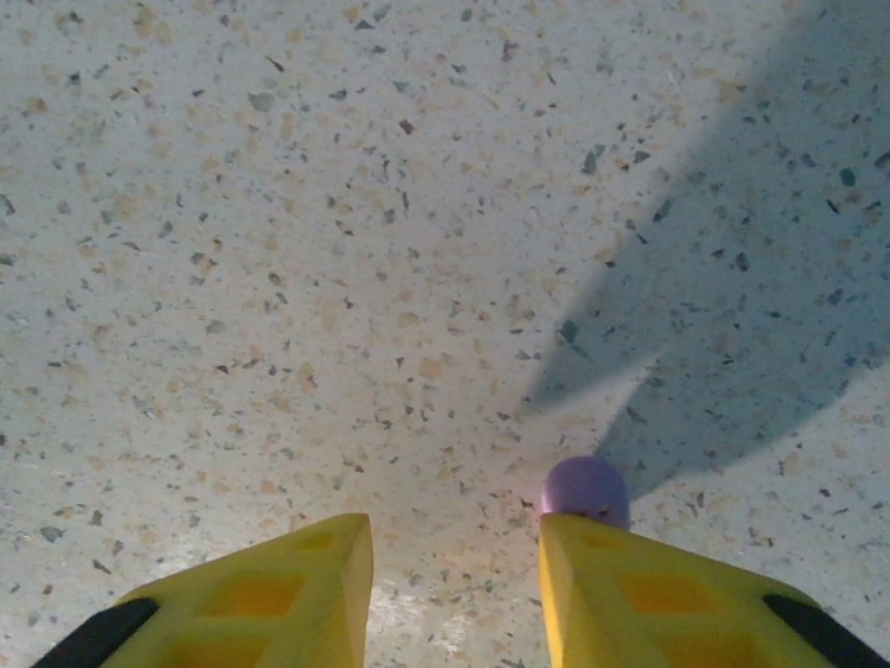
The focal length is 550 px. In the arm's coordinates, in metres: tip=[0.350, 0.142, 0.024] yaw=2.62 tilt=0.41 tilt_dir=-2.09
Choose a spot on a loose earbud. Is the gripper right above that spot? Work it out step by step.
Loose earbud: at (584, 490)
Going straight down, the gripper lands at: (454, 512)
Offset right in the picture: about 0.024 m
Offset up in the picture: about 0.006 m
Picture right, in the arm's axes = (cos(yaw), sin(yaw)) = (cos(2.62), sin(2.62)) = (-0.867, 0.498)
Picture up, in the arm's axes = (-sin(yaw), cos(yaw)) = (-0.498, -0.867)
Move = offset right * picture right + offset up * picture up = 0.024 * (-0.867, 0.498) + 0.006 * (-0.498, -0.867) = (-0.024, 0.007) m
New position = tip + move = (0.350, 0.142) + (-0.024, 0.007) = (0.326, 0.149) m
Distance to move = sqrt((-0.024)^2 + 0.007^2) = 0.025 m
Lined up (within 0.02 m)? 0.025 >= 0.02, so no
